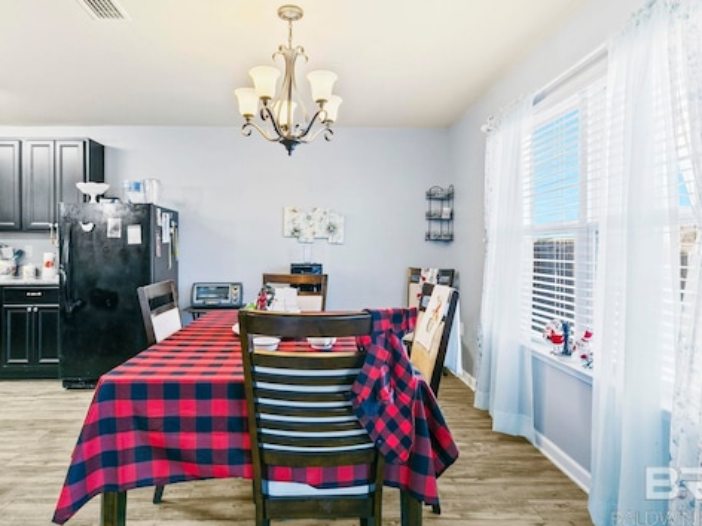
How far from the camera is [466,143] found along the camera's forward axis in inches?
171

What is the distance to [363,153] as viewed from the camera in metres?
4.86

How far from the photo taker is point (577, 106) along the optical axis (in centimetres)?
258

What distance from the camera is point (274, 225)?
4.80 meters

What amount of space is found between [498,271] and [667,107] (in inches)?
63.8

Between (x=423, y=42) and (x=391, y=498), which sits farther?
(x=423, y=42)

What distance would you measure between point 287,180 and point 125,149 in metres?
1.73

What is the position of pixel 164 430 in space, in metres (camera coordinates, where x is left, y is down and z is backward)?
(0.59, 0.52, -1.42)

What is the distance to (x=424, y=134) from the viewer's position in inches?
193

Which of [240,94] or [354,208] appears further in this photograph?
[354,208]

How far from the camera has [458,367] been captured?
382 cm

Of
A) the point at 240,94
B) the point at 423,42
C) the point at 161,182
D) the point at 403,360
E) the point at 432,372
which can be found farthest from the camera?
the point at 161,182

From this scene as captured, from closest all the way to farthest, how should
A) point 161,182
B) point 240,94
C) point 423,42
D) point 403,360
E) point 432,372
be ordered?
point 403,360
point 432,372
point 240,94
point 423,42
point 161,182

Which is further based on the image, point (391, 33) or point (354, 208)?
point (354, 208)

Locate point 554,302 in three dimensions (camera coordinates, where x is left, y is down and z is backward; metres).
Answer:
(-1.21, 0.23, -2.88)

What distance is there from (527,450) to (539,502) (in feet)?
1.91

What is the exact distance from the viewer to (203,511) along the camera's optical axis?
213cm

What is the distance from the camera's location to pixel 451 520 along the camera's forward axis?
2.16 m

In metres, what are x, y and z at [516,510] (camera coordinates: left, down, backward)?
(-0.77, 1.15, -2.26)

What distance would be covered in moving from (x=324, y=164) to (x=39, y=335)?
3164 mm

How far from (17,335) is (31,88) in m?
2.18

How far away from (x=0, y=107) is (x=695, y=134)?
4942 mm

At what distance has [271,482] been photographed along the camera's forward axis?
1.45m
